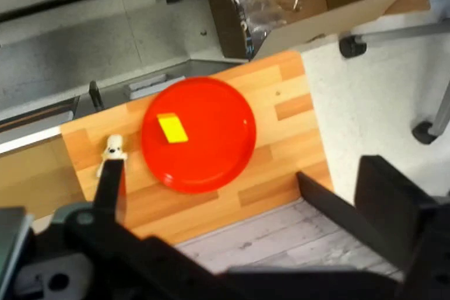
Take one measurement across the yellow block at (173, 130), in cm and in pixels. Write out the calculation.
True span ~ 5.0 cm
Edge pixels: (165, 113), (179, 142)
Span in the image = sqrt((179 - 165)**2 + (142 - 113)**2) = 32 px
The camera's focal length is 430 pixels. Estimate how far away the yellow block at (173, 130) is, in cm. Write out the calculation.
Depth = focal length * true span / span in the image = 430 * 5.0 / 32 = 67.2 cm
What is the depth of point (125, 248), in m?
0.09
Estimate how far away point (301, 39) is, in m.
0.96
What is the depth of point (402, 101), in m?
1.37
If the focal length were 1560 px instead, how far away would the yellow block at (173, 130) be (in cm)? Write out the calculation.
Depth = focal length * true span / span in the image = 1560 * 5.0 / 32 = 243.8 cm
